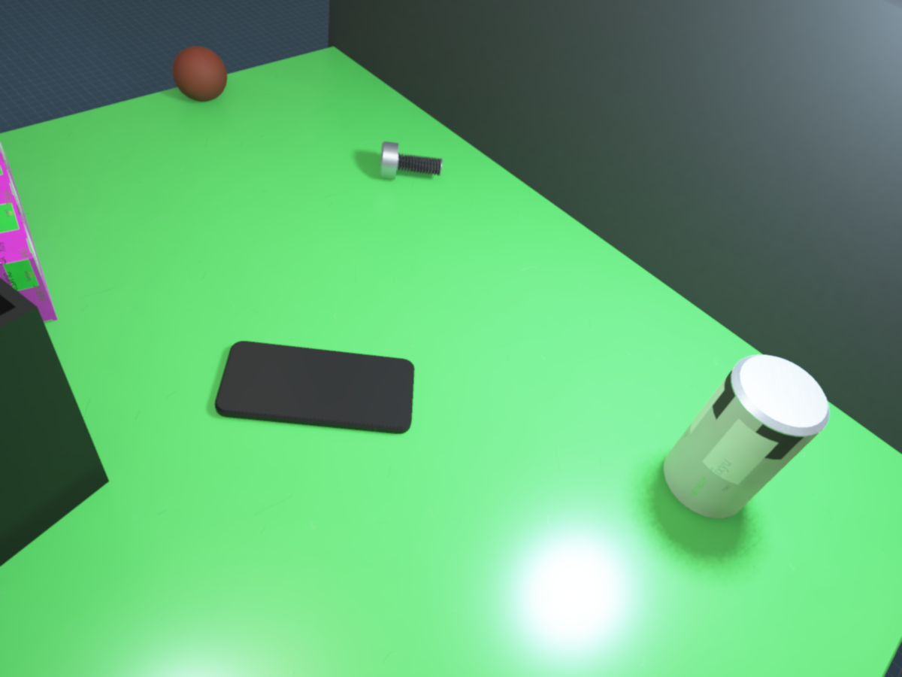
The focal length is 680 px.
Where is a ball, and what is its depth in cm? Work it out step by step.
Position in the image: (199, 74)
Endpoints: (181, 92), (217, 55)
Apparent size = √((217 - 181)² + (92 - 55)²) = 52 px
Real size ≈ 5.5 cm
Distance from the camera = focal length × real size / apparent size = 680 × 5.5 / 52 = 71.9 cm
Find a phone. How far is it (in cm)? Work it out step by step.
Position in the image: (316, 387)
Endpoints: (222, 377), (412, 396)
Apparent size = √((412 - 222)² + (396 - 377)²) = 191 px
Real size ≈ 14.5 cm
Distance from the camera = focal length × real size / apparent size = 680 × 14.5 / 191 = 51.6 cm
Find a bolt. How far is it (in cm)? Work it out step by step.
Position in the image: (405, 162)
Endpoints: (380, 159), (441, 166)
Apparent size = √((441 - 380)² + (166 - 159)²) = 61 px
Real size ≈ 6.5 cm
Distance from the camera = focal length × real size / apparent size = 680 × 6.5 / 61 = 72.5 cm
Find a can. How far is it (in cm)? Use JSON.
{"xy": [745, 435], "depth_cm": 44.3}
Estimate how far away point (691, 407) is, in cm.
58.5
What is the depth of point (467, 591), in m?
0.447
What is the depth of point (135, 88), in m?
1.902
